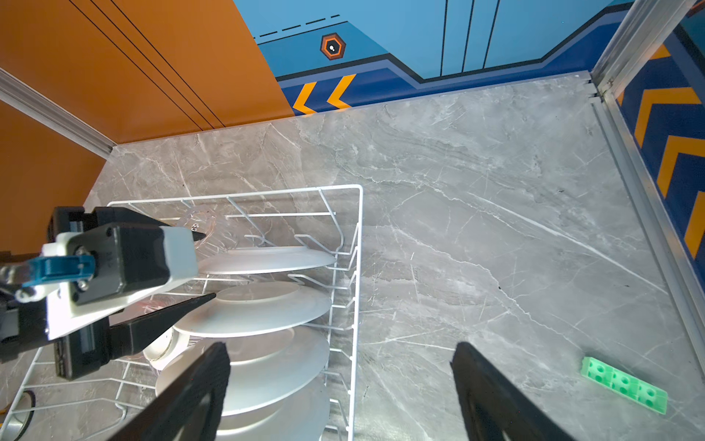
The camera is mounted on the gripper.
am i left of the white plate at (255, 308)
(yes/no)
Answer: No.
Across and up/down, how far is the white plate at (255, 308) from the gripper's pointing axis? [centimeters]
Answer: Go 8.8 cm left and 10.6 cm down.
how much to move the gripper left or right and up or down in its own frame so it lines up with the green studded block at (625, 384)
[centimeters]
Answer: Shift 28.9 cm right and 17.2 cm down.
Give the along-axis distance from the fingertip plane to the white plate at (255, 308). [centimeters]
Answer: About 12.3 cm along the axis.
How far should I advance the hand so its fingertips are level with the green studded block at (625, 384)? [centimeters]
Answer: About 8.7 cm.
